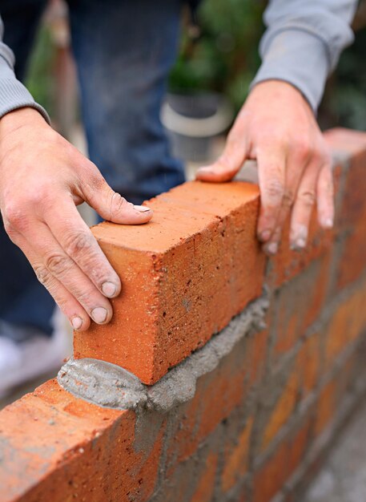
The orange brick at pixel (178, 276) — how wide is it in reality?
11.7 cm
